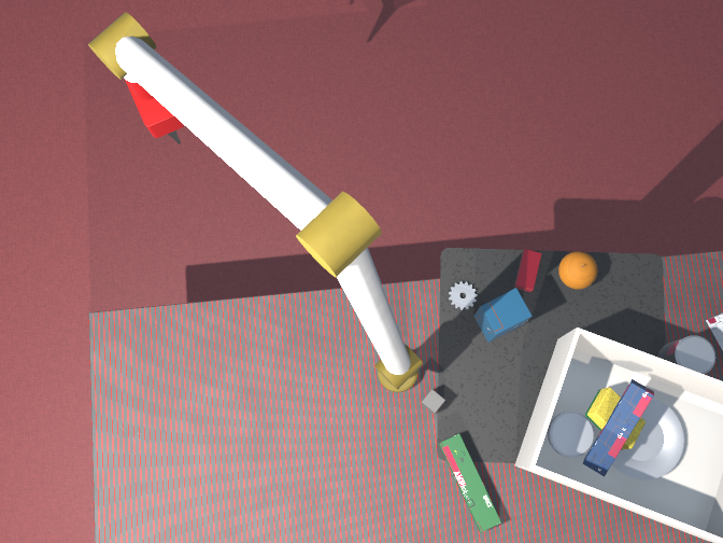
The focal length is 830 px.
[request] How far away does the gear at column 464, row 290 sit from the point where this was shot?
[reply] 1.66 meters
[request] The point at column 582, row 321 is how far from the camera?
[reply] 1.64 meters
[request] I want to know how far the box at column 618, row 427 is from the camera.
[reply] 1.51 meters
